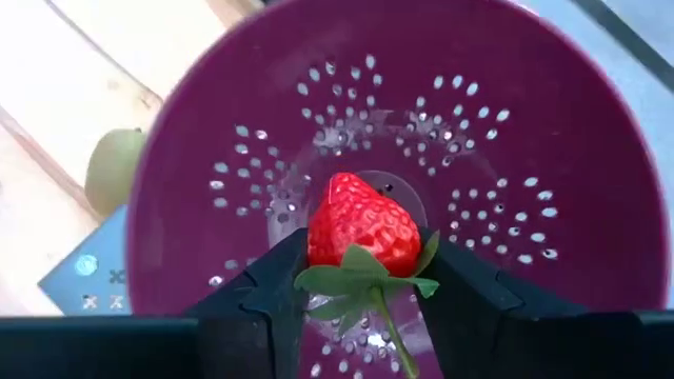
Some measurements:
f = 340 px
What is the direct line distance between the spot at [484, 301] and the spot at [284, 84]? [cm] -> ~9.4 centimetres
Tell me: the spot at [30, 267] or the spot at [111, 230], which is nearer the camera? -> the spot at [111, 230]
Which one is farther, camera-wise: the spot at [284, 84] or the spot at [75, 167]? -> the spot at [75, 167]
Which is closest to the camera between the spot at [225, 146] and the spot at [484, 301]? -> the spot at [484, 301]
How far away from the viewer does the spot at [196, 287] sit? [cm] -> ~11.2 centimetres
